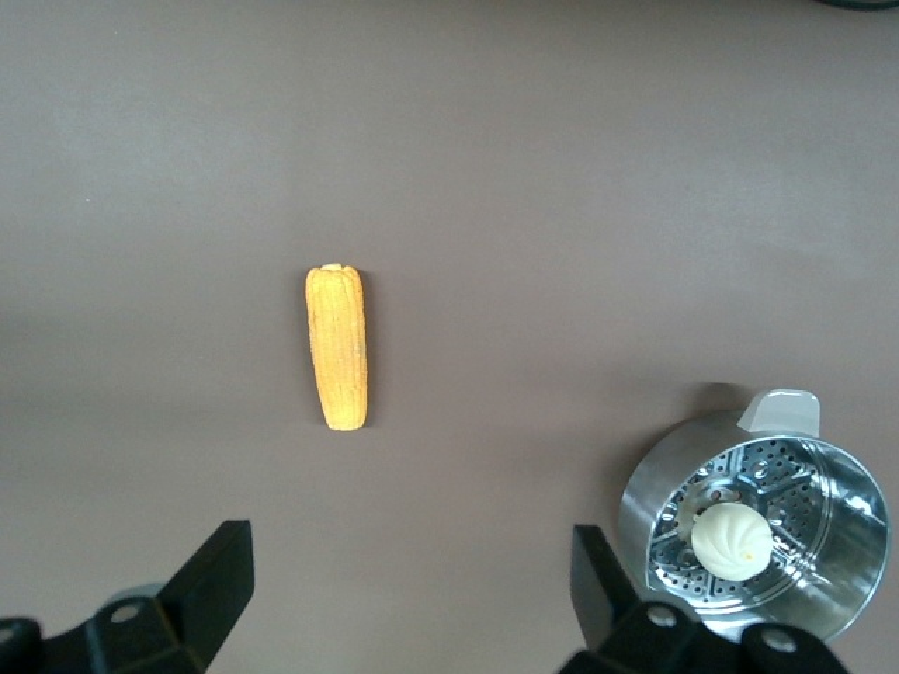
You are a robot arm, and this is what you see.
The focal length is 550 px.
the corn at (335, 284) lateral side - left
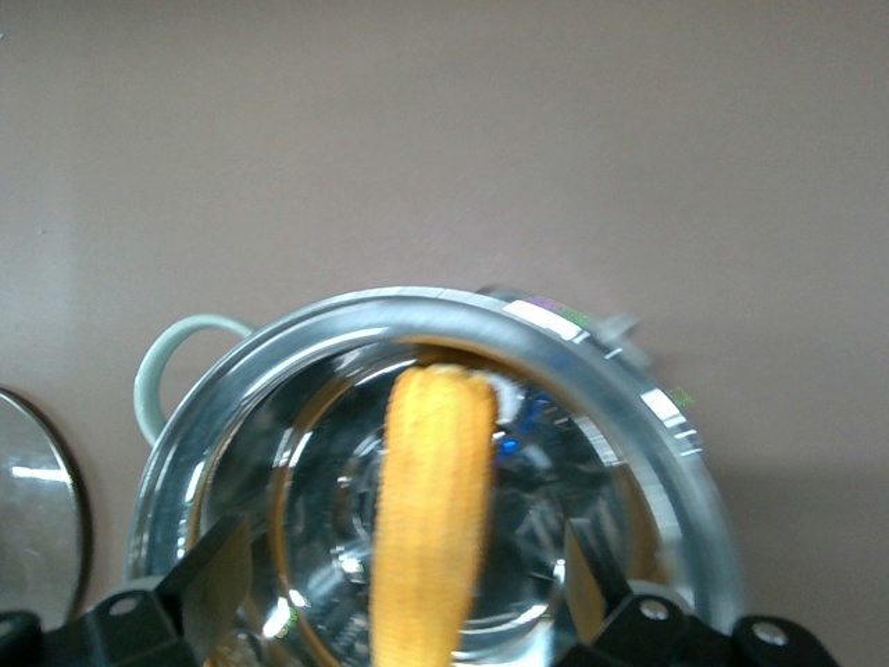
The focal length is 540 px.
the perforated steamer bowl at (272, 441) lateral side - left
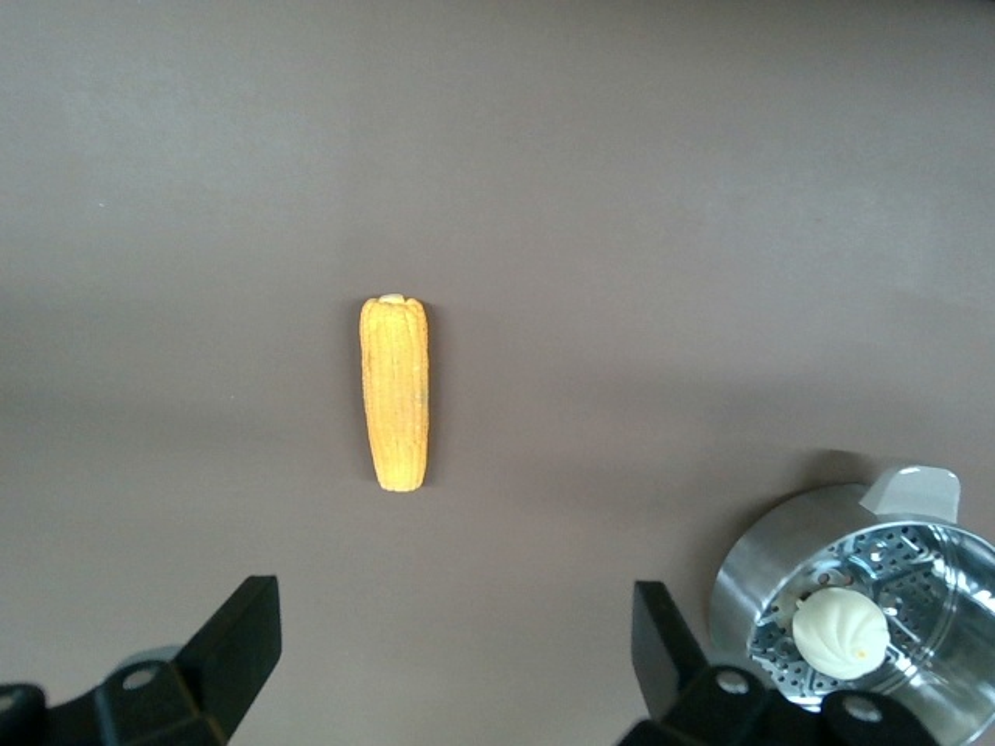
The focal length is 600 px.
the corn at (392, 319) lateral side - left
